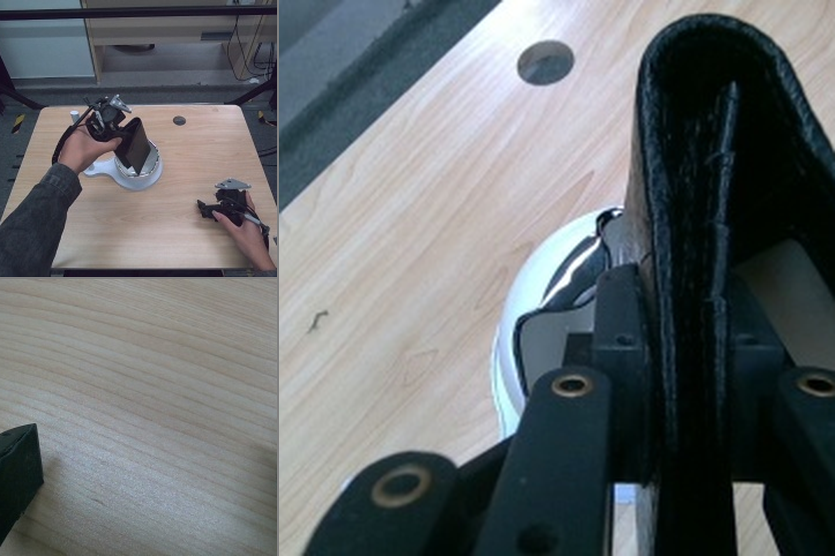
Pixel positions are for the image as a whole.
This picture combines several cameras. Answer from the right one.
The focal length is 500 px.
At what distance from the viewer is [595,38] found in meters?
0.425

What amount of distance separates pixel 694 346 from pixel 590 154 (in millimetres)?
319

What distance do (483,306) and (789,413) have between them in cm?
30.1

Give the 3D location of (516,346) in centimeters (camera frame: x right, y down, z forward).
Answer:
(-1.7, 3.0, 22.5)

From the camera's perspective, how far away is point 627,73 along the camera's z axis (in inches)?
15.94

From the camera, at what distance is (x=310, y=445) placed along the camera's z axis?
0.348 m

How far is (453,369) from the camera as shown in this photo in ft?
1.130

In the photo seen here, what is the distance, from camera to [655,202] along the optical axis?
0.282 feet

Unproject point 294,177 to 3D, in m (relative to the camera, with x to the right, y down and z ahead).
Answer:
(-0.598, -0.232, 1.226)

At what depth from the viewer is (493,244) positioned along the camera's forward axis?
373 millimetres

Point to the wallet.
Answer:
(724,209)

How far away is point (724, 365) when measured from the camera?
7.8cm

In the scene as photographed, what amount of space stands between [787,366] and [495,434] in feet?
0.882

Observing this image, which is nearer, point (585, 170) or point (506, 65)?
point (585, 170)

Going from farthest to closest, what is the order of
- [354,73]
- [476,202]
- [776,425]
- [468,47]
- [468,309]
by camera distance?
[354,73], [468,47], [476,202], [468,309], [776,425]

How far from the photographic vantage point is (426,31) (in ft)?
4.310

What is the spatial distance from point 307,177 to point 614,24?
1002 millimetres

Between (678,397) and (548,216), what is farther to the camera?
(548,216)
